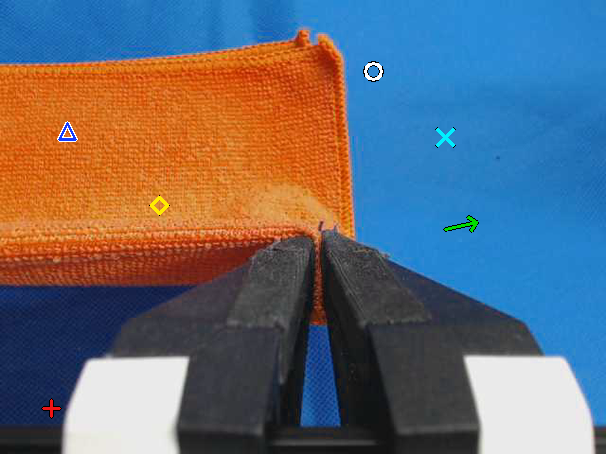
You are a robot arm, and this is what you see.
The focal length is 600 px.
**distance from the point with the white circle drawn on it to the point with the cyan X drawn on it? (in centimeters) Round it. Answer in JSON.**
{"answer_cm": 4}

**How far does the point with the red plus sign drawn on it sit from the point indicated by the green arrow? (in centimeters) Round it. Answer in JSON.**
{"answer_cm": 17}

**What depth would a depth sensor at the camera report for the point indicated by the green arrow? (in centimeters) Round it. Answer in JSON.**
{"answer_cm": 24}

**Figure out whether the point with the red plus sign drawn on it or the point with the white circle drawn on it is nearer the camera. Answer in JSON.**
{"answer": "point with the red plus sign drawn on it"}

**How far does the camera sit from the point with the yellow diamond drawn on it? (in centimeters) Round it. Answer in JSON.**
{"answer_cm": 22}

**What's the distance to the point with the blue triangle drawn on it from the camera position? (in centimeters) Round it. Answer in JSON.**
{"answer_cm": 23}

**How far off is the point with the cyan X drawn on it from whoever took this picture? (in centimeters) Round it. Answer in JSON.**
{"answer_cm": 25}

